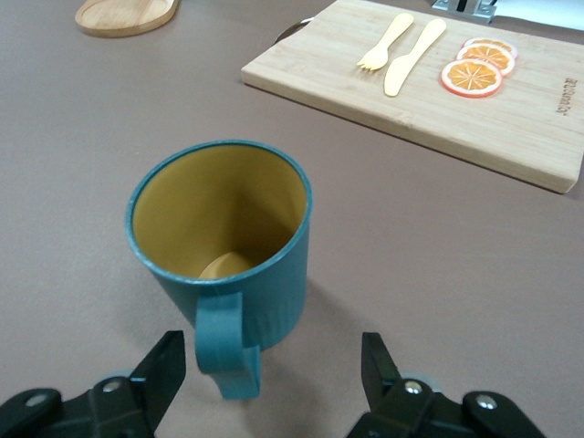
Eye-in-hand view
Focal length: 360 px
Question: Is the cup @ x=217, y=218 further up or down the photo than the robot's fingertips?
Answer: up

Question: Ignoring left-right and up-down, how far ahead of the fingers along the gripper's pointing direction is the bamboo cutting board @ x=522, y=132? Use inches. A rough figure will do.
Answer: 6 in

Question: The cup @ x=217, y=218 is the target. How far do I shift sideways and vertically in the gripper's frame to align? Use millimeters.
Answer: left 39 mm / up 59 mm

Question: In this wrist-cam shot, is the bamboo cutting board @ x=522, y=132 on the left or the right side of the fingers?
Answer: right

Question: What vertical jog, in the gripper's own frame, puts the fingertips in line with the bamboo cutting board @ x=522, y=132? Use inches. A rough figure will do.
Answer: up 5 in

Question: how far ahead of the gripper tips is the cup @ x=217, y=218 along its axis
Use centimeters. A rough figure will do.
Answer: 7 cm

